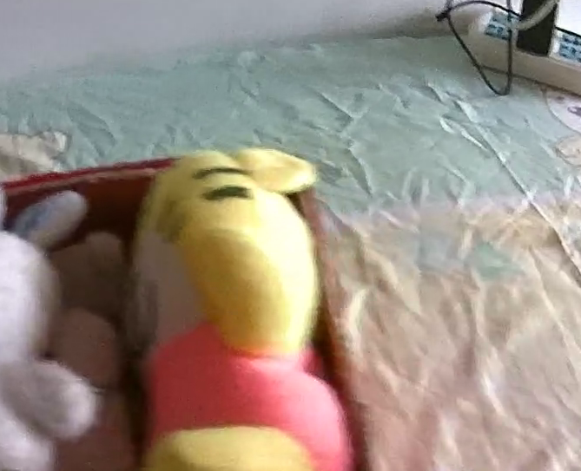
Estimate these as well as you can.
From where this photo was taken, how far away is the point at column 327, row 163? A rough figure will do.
52 centimetres.
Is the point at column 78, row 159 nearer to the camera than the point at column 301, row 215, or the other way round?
The point at column 301, row 215.
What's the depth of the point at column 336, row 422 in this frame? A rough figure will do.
20 centimetres.
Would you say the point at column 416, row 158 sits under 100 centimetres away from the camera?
Yes.
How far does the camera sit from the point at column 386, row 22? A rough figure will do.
68 centimetres.
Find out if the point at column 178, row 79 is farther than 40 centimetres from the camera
Yes.
